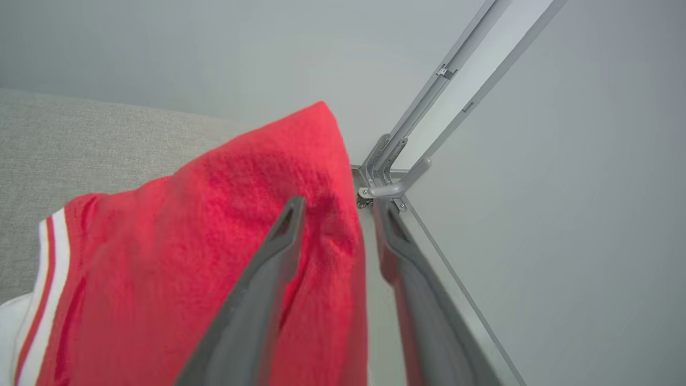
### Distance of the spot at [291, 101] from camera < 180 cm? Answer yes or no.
Yes.

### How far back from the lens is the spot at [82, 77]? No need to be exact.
About 49 cm from the camera.

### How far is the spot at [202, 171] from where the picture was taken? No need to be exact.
Looks like 15 cm.

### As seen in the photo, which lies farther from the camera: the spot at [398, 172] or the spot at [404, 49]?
the spot at [398, 172]

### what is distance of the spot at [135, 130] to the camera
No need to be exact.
29 cm or so.

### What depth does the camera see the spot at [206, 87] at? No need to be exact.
Depth: 59 cm.

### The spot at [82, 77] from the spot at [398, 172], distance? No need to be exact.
95 cm or so.

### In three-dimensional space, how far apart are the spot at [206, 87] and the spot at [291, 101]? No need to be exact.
My estimate is 21 cm.

